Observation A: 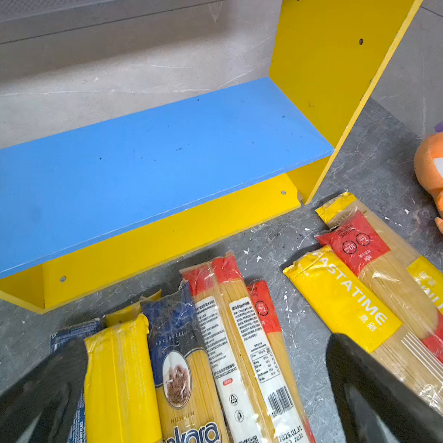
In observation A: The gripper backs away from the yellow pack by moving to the right.
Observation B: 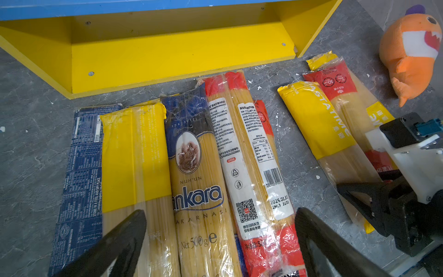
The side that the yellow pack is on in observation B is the right.
